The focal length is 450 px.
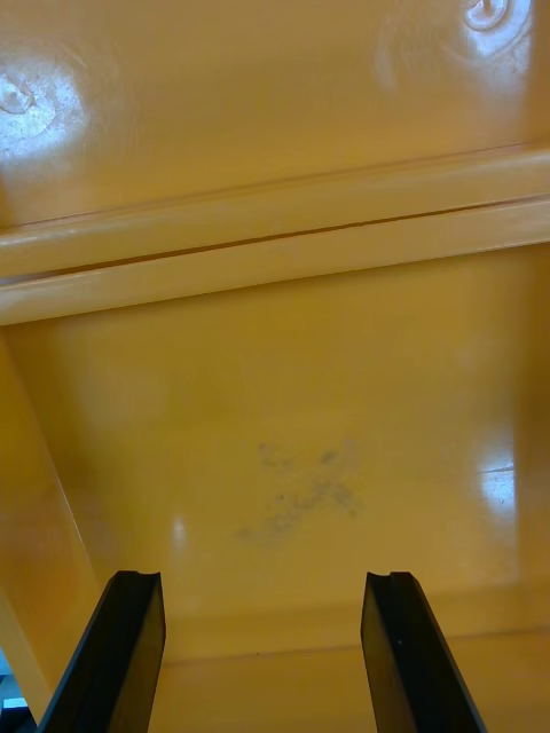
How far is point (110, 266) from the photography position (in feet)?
0.54

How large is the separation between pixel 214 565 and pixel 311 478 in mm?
89

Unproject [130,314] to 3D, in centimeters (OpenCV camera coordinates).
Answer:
(-7.0, -2.7, 23.4)

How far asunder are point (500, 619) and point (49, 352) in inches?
13.25

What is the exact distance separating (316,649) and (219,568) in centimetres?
9.8

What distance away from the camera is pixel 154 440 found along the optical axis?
0.26 metres

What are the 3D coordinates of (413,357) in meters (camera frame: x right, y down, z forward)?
(0.079, -0.004, 0.240)

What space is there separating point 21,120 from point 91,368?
121 mm

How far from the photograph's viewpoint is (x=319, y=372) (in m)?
0.24

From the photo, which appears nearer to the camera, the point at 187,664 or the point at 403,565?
the point at 403,565

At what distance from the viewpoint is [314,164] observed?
0.21 metres

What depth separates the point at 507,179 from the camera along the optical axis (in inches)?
5.97

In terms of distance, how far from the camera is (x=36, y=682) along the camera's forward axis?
0.24 metres

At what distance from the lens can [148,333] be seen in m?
0.24

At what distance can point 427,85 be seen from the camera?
0.20m

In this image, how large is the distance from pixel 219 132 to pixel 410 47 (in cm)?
8.9

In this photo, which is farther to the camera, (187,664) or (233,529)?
(187,664)

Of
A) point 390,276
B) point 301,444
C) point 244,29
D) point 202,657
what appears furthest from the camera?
point 202,657

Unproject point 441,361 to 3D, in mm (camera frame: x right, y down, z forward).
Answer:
(94, -3, 241)

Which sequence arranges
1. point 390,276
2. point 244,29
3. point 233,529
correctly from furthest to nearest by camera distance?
point 233,529, point 390,276, point 244,29

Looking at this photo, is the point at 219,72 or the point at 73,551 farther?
the point at 73,551

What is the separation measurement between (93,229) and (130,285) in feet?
0.07

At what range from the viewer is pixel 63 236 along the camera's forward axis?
160mm
